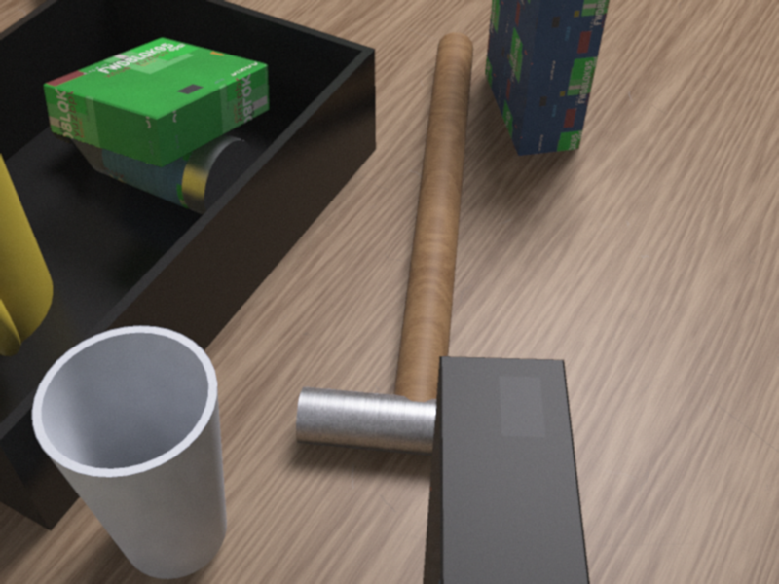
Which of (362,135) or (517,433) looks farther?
(362,135)

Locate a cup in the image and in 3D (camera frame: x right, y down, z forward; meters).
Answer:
(132, 423), at (-0.108, 0.056, 0.388)

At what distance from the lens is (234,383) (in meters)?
0.467

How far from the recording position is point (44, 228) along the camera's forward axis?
1.753ft

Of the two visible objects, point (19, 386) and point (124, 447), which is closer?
point (124, 447)

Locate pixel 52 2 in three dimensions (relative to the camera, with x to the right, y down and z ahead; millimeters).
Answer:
(-205, -176, 560)

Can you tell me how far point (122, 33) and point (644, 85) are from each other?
35.8cm

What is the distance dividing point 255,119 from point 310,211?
104 mm

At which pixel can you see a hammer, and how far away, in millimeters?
(425, 293), 473 millimeters

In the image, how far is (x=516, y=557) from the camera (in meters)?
0.228

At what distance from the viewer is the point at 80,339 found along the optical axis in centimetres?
48.1

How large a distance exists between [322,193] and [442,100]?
10.4 centimetres

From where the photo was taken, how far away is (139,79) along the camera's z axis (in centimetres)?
49.3

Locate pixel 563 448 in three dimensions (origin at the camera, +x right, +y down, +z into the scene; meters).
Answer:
(0.047, 0.042, 0.249)

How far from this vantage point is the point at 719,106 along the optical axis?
0.617 metres

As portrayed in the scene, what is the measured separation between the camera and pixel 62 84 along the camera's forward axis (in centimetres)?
48.3

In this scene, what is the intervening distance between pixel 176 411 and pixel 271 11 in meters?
0.401

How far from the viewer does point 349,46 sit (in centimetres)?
53.1
